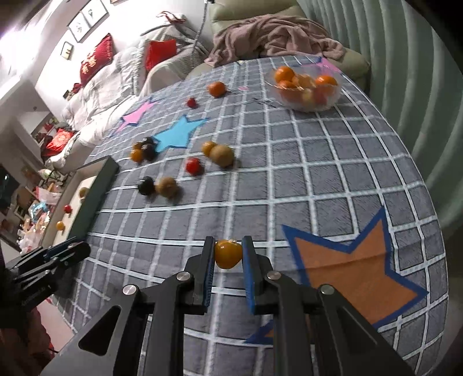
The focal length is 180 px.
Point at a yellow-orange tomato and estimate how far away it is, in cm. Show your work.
Location: (228, 254)
Edge pixels: (228, 239), (228, 269)
Apparent span = 269 - 239 = 30 px
True span ≈ 2.0 cm
Distance = focal length · true span / apparent span = 180 · 2.0 / 30 = 12.0 cm
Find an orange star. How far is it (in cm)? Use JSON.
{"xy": [356, 272], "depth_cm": 10.5}
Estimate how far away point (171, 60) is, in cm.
79.1
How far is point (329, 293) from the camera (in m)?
0.060
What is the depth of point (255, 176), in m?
0.190
